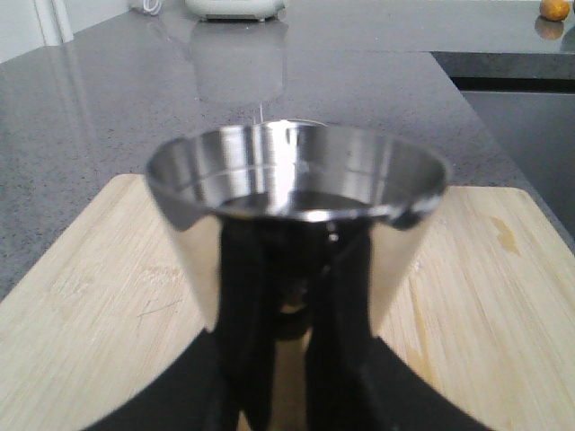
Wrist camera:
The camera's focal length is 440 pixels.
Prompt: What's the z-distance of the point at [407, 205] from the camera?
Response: 0.094 m

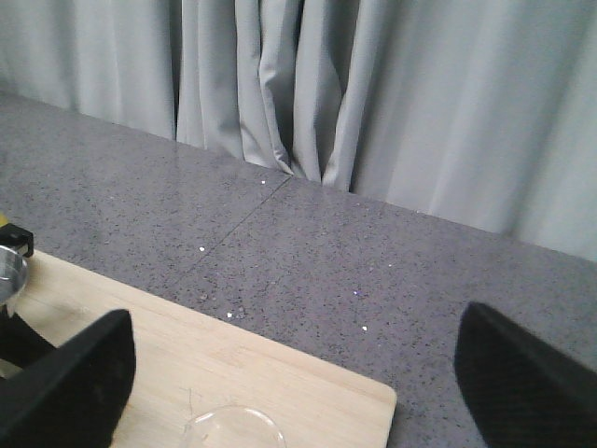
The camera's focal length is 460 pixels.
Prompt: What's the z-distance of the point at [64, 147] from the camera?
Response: 0.646 m

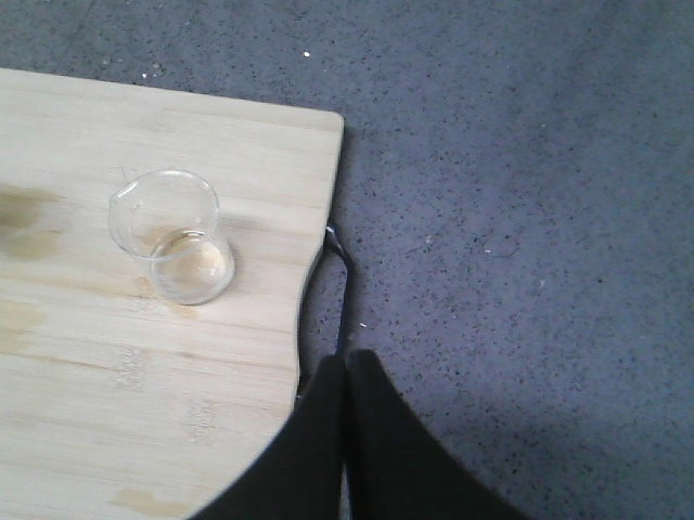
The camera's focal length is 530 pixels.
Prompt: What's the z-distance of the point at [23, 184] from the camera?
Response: 0.321 m

